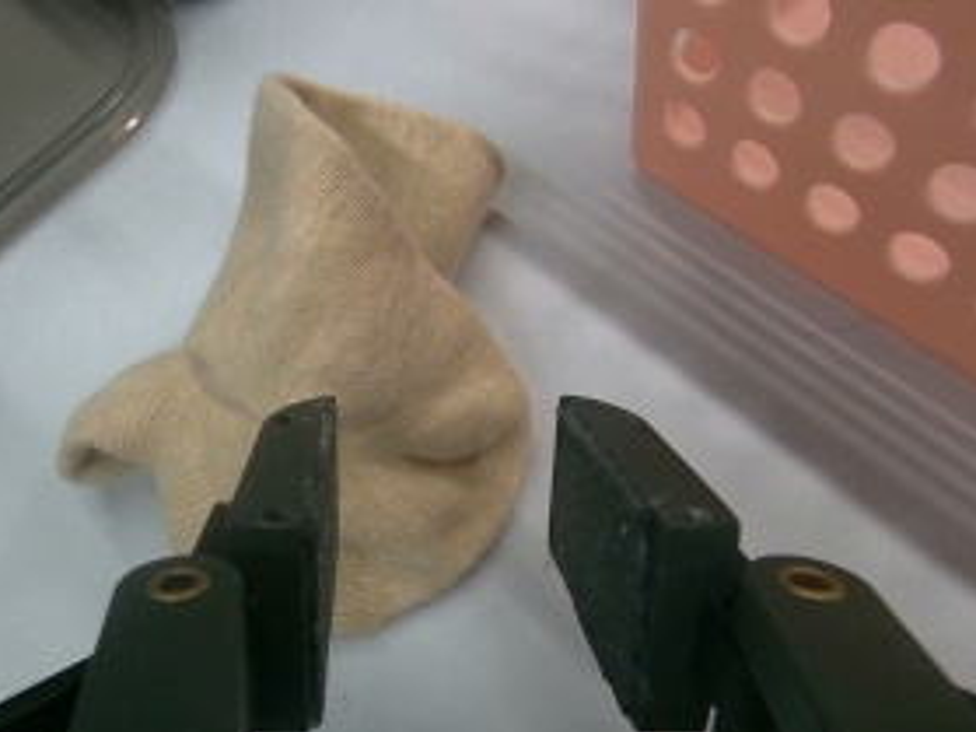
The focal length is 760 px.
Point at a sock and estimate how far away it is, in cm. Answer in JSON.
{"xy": [348, 383], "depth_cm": 11.6}
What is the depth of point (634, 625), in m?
0.073
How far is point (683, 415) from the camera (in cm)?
13.9
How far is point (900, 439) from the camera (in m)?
0.130
